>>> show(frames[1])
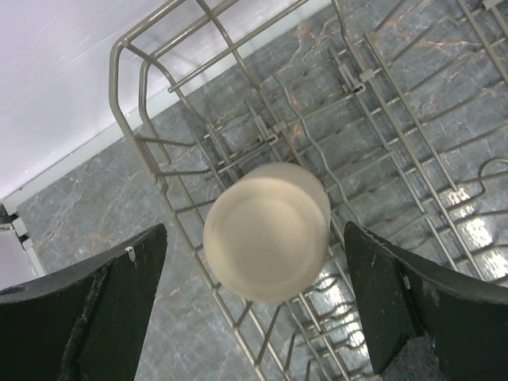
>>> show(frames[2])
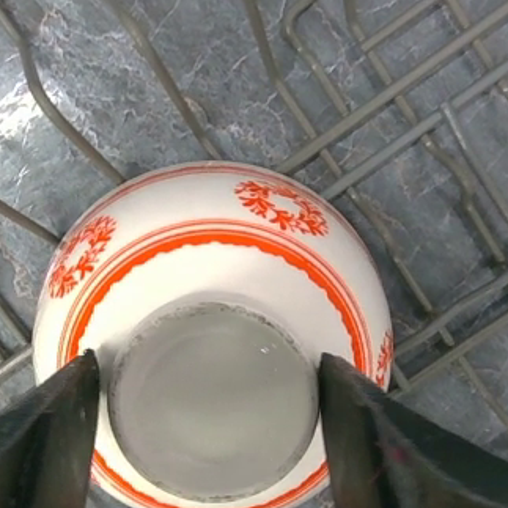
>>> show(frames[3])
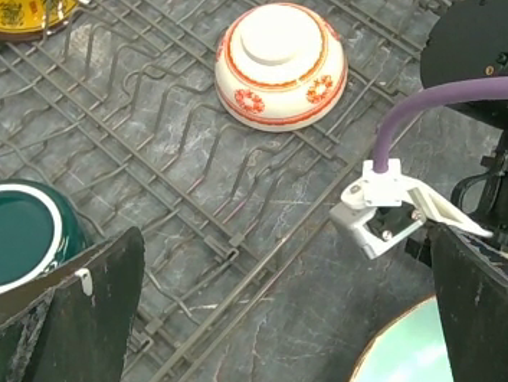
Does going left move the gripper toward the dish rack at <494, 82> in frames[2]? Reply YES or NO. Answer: NO
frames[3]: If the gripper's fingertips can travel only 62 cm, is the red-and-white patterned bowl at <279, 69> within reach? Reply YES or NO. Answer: YES
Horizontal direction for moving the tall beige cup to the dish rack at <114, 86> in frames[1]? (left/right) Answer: left
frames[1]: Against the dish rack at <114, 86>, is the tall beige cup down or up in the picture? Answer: down
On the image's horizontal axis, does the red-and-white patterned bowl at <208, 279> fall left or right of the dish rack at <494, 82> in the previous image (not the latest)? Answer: left
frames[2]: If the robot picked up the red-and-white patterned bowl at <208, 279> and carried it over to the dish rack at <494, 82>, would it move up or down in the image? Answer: up
